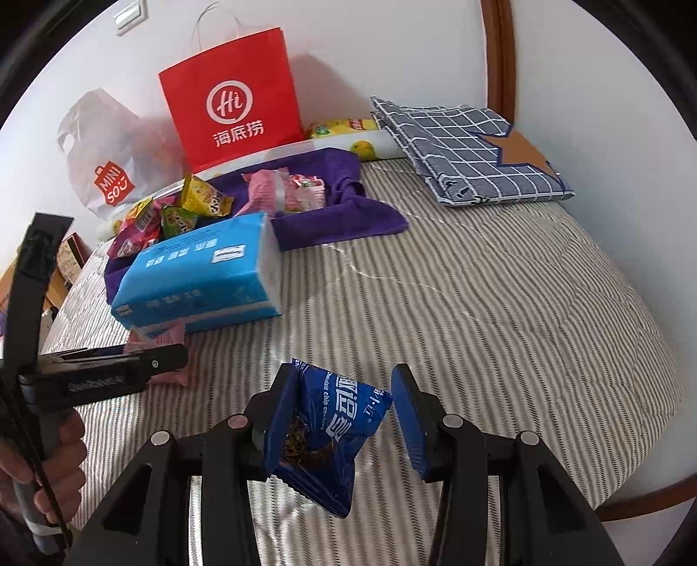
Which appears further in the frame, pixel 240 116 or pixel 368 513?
pixel 240 116

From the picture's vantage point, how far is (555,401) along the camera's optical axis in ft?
0.447

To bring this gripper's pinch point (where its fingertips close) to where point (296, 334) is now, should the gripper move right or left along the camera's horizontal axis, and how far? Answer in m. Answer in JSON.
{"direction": "left", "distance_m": 0.038}

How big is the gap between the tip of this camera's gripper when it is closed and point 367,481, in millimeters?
68

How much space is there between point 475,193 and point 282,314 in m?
0.257

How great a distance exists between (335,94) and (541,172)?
0.432m

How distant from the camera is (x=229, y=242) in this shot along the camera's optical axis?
7.67 inches

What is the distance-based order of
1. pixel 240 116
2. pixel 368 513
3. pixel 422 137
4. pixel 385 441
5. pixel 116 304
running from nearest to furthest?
1. pixel 368 513
2. pixel 385 441
3. pixel 116 304
4. pixel 422 137
5. pixel 240 116

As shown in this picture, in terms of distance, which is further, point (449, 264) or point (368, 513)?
point (449, 264)

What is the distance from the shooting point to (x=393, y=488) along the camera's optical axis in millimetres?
125

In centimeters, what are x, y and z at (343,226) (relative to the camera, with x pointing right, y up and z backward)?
(0.0, 7.6, -26.2)

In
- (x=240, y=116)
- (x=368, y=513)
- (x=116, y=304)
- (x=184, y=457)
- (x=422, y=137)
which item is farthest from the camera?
(x=240, y=116)

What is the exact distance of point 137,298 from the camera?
0.174m

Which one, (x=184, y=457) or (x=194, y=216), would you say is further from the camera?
(x=194, y=216)

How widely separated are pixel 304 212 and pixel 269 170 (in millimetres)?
67

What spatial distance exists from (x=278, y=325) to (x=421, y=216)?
0.202m

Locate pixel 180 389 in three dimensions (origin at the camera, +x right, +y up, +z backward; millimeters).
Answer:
(-132, -70, -179)

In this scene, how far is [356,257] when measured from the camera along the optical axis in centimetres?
25.5

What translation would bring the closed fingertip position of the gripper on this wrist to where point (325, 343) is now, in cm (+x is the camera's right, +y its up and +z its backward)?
(-1.5, 0.6, -6.6)

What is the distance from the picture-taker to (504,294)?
0.204m

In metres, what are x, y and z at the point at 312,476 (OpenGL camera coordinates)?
(-0.014, -0.075, -0.097)

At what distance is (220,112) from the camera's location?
0.343 metres

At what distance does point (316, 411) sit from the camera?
0.108m

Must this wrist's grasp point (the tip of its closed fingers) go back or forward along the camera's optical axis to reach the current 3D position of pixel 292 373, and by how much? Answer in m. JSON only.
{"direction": "back", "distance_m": 0.019}

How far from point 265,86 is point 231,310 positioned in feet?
1.266

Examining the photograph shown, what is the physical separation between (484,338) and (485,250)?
109 millimetres

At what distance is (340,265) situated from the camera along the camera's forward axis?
25.0 cm
